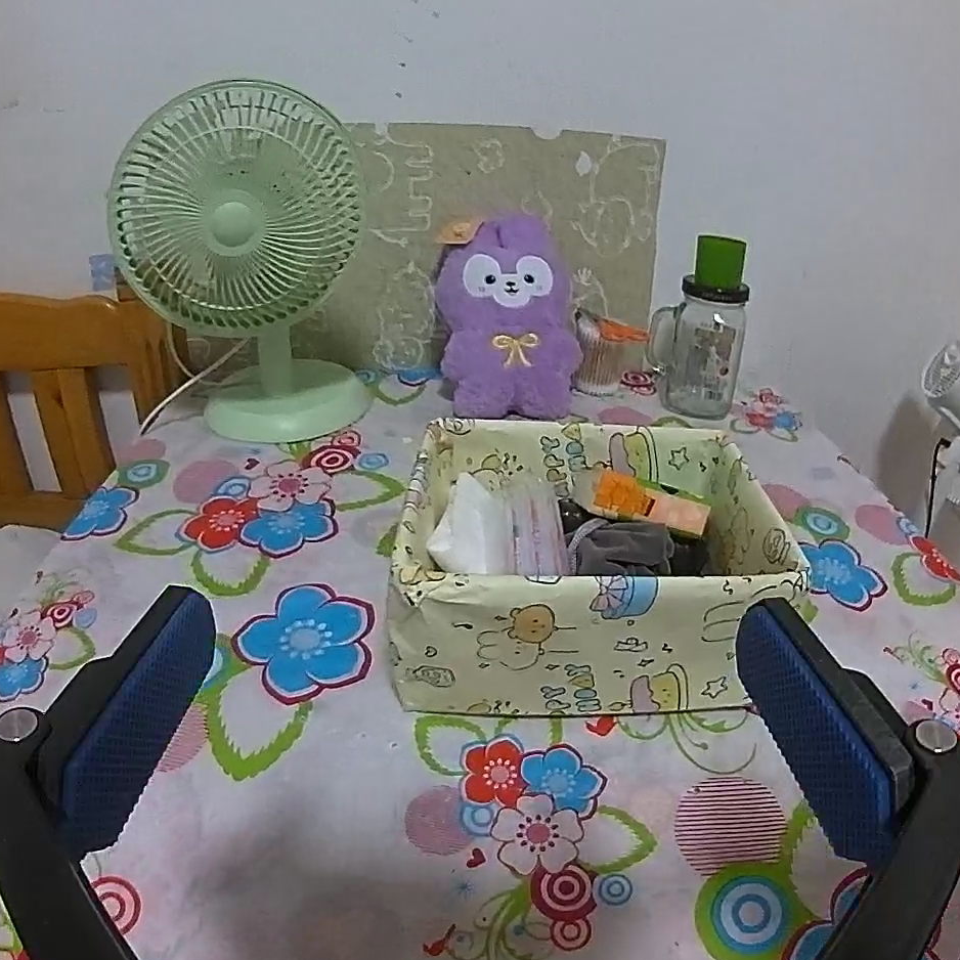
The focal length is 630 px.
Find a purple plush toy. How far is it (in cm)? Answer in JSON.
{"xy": [503, 286], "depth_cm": 61.4}
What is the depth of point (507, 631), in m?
0.261
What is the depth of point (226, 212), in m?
0.429
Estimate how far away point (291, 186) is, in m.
0.446
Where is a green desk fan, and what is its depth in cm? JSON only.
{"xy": [235, 198], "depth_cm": 43.0}
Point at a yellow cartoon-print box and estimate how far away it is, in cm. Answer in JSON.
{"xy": [508, 646], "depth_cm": 26.6}
